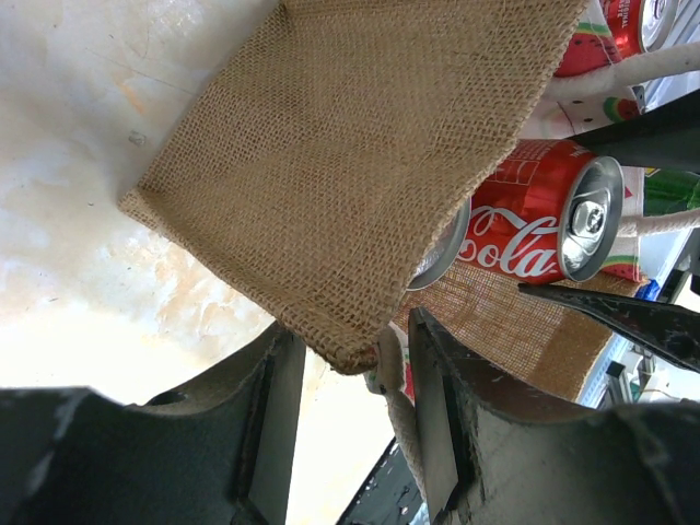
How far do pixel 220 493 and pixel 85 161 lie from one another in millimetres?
172

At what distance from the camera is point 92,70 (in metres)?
0.174

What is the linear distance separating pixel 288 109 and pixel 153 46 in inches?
2.73

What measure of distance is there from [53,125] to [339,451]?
0.308 metres

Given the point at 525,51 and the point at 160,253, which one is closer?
the point at 525,51

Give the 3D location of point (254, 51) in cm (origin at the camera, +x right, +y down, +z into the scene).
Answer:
(-4.8, -10.1, 20.3)

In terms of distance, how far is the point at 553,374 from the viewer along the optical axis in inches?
10.00

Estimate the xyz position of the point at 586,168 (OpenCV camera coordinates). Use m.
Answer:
(0.090, -0.037, 0.164)

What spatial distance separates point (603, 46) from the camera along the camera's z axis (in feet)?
0.475

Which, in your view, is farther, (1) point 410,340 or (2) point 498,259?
(2) point 498,259

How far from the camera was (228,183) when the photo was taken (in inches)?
6.78

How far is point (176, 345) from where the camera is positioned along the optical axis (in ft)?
0.774

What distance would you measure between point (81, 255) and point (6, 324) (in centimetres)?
4.1

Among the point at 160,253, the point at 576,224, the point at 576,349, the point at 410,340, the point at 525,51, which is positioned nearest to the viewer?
the point at 525,51

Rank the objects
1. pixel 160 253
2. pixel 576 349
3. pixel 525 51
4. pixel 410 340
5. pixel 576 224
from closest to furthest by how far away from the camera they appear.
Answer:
pixel 525 51 < pixel 410 340 < pixel 576 224 < pixel 160 253 < pixel 576 349

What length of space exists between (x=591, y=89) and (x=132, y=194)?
196 millimetres

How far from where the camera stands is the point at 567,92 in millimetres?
166

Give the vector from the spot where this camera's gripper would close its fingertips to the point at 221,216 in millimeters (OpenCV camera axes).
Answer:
(-50, -37, 8)

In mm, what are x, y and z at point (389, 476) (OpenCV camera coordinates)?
(34, 213, 425)

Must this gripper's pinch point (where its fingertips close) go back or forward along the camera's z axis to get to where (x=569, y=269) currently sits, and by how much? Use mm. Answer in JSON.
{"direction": "forward", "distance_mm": 26}

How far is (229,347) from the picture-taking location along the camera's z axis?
259 millimetres

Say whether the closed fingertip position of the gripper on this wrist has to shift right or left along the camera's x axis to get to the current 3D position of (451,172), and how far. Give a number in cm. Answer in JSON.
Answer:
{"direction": "right", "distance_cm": 2.4}

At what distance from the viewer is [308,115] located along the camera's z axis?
0.169 m

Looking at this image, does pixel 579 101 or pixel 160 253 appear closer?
pixel 579 101

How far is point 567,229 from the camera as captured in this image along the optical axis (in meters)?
0.165

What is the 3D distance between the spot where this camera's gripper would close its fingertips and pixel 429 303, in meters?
0.187

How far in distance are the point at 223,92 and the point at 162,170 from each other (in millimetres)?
46
